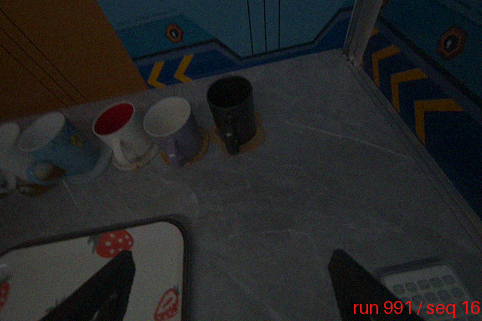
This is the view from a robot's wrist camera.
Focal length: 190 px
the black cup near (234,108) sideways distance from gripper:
right by 0.4 cm
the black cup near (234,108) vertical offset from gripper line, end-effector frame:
up by 0.3 cm
